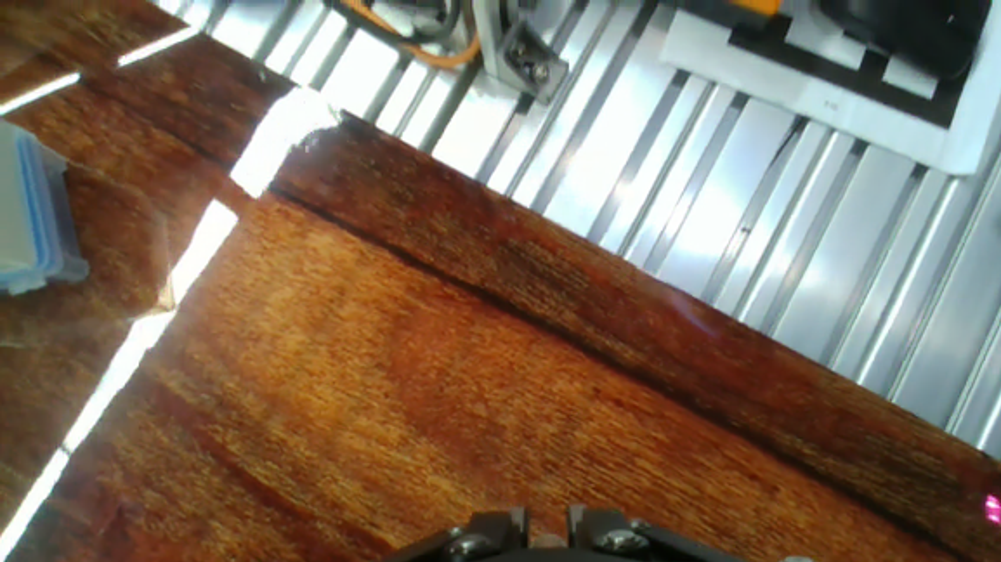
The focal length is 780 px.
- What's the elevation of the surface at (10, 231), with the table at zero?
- 6.4 cm
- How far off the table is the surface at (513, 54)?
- 2.4 cm
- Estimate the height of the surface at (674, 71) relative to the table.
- 0.0 cm
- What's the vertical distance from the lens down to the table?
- 47.2 cm
